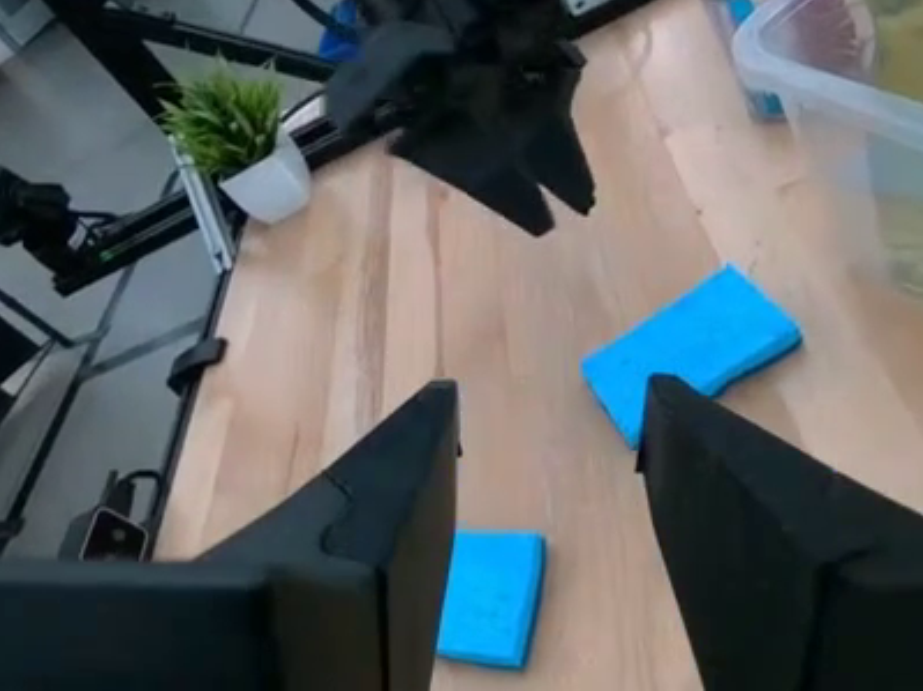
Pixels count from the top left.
How far past the fingertips, in the pointing direction, is the blue sponge @ x=722, y=333? No need to be exact.
261 millimeters
In this wrist-cam shot, is the blue sponge @ x=722, y=333 on the left or the right side of the fingers?
Right
